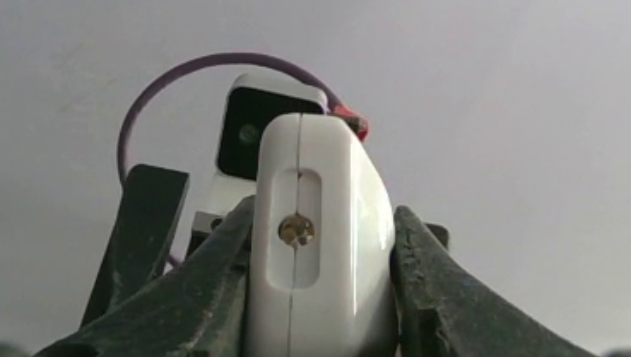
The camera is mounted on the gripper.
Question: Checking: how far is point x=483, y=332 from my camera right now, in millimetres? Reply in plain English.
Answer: From the lens, point x=483, y=332 is about 83 mm away.

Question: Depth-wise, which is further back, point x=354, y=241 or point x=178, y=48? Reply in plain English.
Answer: Depth comparison of point x=354, y=241 and point x=178, y=48: the farther is point x=178, y=48.

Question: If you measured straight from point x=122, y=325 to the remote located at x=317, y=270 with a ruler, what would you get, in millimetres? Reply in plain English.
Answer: The estimated distance from the remote located at x=317, y=270 to point x=122, y=325 is 27 mm.

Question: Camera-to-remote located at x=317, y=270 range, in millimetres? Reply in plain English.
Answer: The distance between the lens and the remote located at x=317, y=270 is 101 mm.

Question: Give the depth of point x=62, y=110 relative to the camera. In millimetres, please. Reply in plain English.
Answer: The camera depth at point x=62, y=110 is 738 mm.

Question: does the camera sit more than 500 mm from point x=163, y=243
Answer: no

